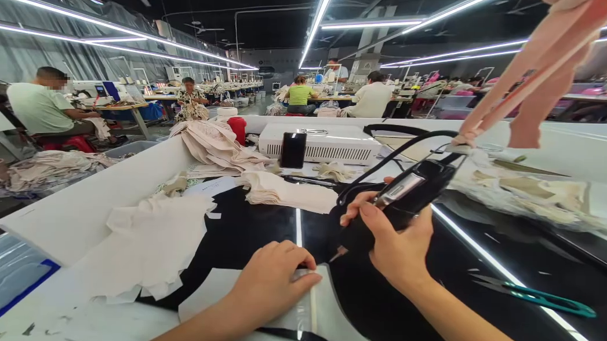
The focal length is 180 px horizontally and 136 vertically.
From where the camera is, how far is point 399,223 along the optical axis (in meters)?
0.234

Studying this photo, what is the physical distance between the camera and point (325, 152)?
0.662 m

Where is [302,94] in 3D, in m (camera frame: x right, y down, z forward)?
(-0.015, -1.564, 2.766)

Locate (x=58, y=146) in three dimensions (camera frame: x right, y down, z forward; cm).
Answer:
(-280.9, -36.0, 139.2)

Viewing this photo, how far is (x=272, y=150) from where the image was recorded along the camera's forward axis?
0.622 m

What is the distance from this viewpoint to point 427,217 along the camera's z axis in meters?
0.237

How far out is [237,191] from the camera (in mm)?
441

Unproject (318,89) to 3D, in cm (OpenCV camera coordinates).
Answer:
(22.8, -177.8, 302.9)

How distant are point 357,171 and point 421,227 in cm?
37.0

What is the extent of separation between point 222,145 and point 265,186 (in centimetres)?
27.1

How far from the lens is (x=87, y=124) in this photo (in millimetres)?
1351

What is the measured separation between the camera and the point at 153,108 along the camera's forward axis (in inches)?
77.54

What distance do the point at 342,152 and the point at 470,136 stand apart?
19.59 inches

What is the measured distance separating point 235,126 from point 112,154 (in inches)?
59.24

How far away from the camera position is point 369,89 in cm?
261.0

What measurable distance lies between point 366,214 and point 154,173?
18.74 inches

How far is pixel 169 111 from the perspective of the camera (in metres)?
3.076
